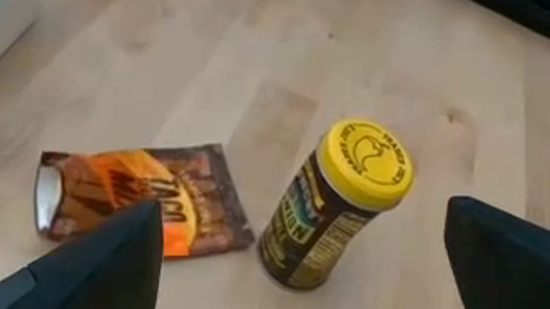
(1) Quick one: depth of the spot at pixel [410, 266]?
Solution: ~373 millimeters
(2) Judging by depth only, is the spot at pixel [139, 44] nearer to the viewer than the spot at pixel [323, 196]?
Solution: nope
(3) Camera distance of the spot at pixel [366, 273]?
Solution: ~358 millimeters
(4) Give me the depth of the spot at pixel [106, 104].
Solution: ~371 millimeters
